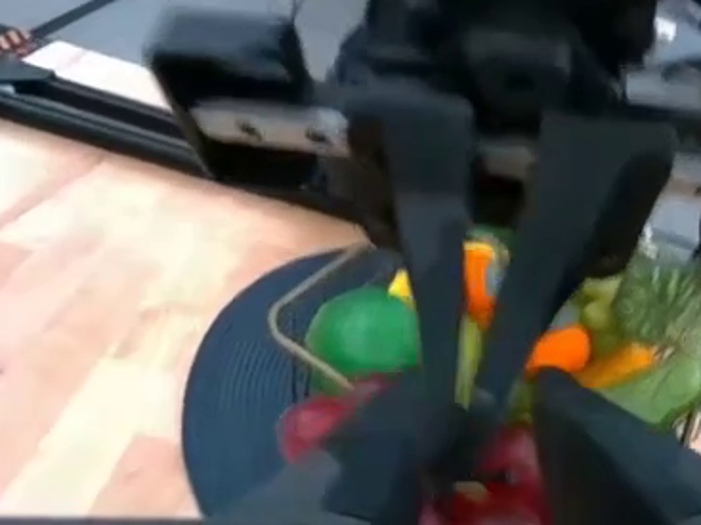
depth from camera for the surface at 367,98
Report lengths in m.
Somewhere near 0.142 metres.
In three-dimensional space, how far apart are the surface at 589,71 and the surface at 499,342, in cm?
About 6.9 centimetres apart.
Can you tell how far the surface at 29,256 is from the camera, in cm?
About 49.8 centimetres from the camera.
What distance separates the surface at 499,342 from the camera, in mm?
It's roughly 120 millimetres from the lens.
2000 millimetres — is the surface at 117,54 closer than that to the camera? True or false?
False.
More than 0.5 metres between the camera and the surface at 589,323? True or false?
False.
